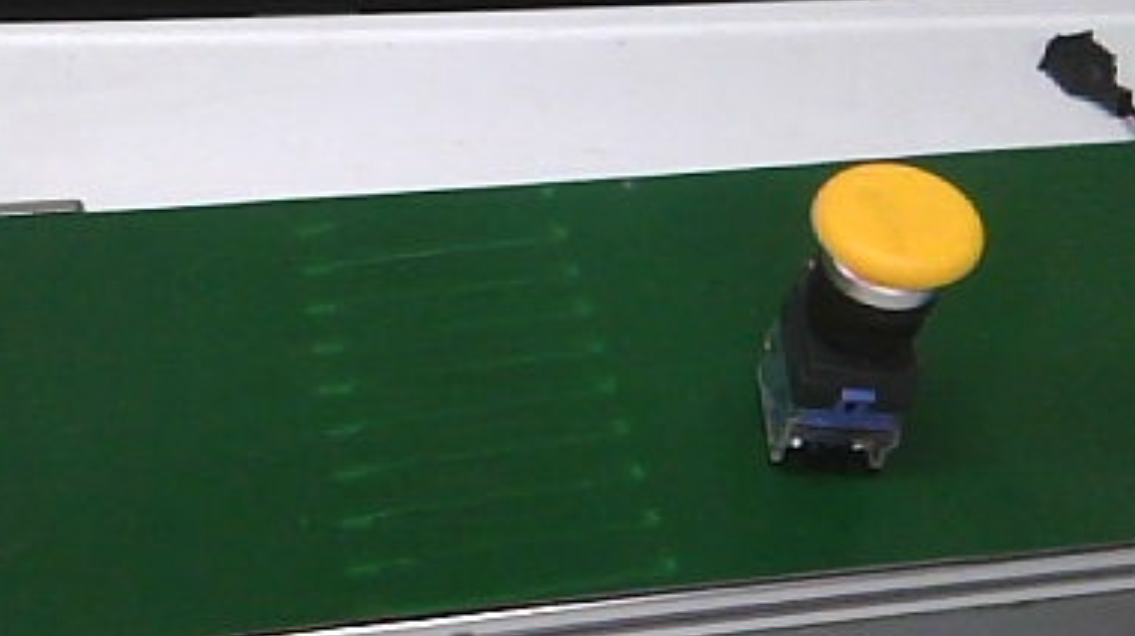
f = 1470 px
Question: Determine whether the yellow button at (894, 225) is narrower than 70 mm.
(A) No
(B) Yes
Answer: (B) Yes

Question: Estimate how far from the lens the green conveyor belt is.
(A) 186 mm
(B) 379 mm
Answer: (B) 379 mm

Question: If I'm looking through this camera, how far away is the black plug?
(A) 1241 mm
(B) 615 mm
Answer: (B) 615 mm

